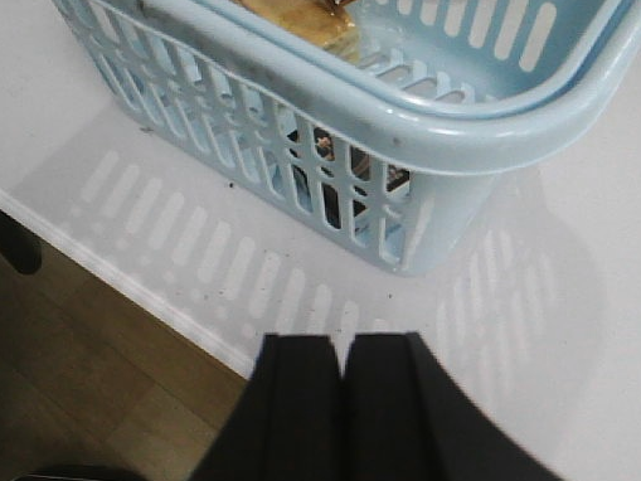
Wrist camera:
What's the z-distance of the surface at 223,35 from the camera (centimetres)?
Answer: 21.3 cm.
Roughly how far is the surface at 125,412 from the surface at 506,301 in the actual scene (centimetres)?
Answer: 96.2 cm.
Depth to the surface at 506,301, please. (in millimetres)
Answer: 364 mm.
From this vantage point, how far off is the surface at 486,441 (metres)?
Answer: 0.081 m.
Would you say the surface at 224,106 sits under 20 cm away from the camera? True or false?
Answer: False.
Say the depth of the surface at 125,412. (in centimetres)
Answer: 116.0 cm.
